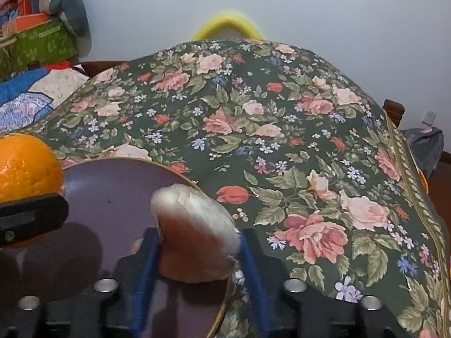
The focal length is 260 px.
- the peeled pomelo segment at column 195, row 231 width: 34 mm
- the peeled pomelo segment at column 195, row 231 camera range: 109 mm
